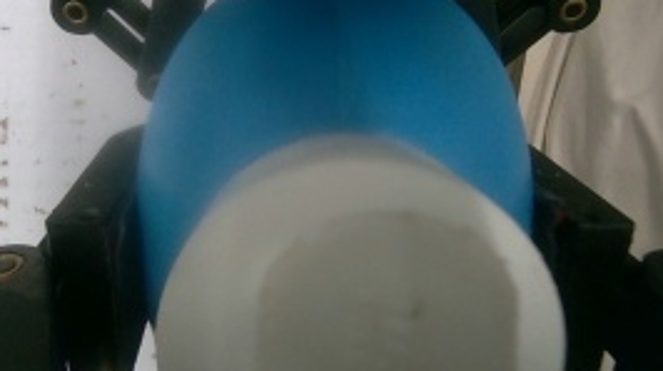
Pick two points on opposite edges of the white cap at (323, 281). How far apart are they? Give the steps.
True size ≈ 4.1 cm
Endpoints: (168, 281), (552, 281)
Size in pixels = 552 - 168 = 384 px
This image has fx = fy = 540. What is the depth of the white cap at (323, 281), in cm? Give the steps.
Depth = focal length · true size / size in pixels = 540 · 4.1 / 384 = 5.8 cm
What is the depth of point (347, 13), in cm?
7.7
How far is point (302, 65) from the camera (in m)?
0.071
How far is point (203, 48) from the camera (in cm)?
8.0
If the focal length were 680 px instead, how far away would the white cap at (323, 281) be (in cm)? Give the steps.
Depth = focal length · true size / size in pixels = 680 · 4.1 / 384 = 7.3 cm
